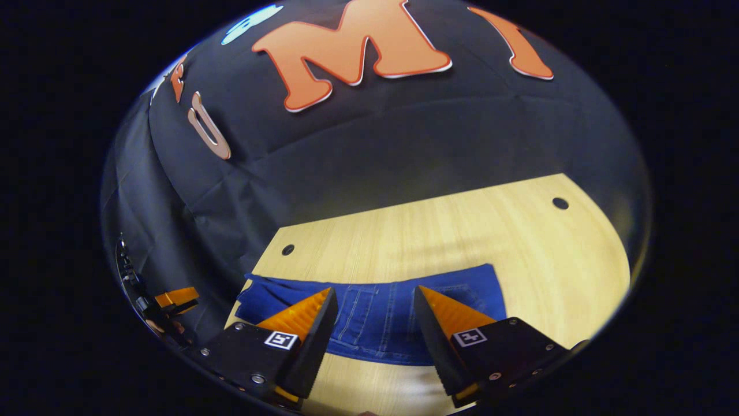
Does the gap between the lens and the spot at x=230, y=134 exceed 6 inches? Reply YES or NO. YES
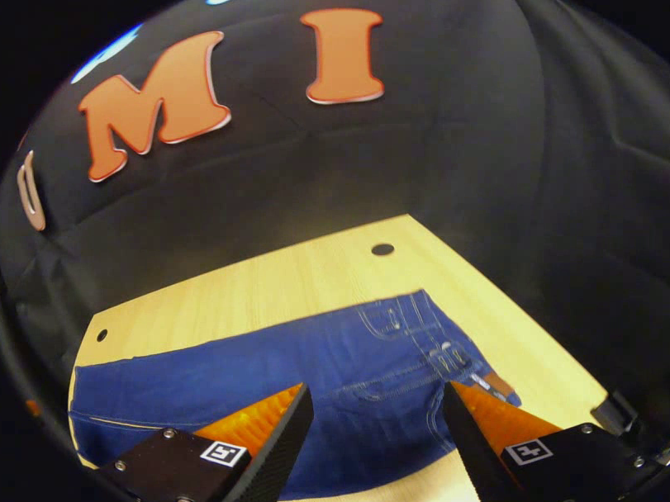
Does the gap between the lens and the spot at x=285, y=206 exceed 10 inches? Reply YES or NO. YES
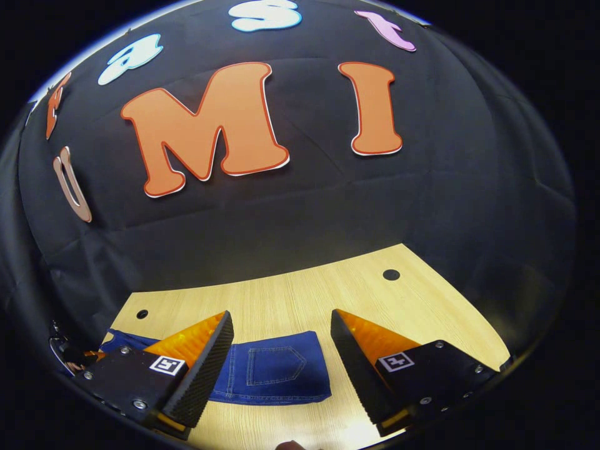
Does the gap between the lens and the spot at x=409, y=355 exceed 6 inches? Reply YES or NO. NO
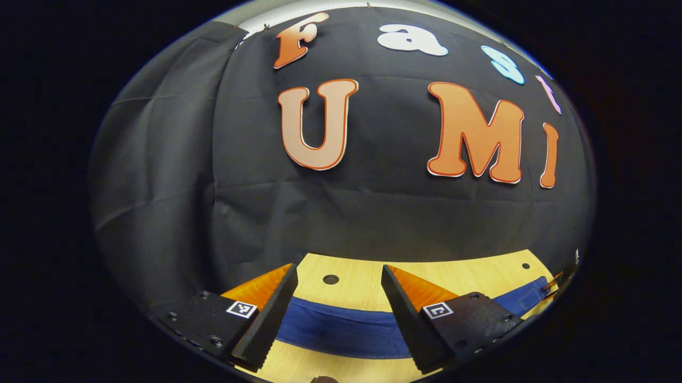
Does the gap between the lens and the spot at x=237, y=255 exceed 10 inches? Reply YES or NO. YES
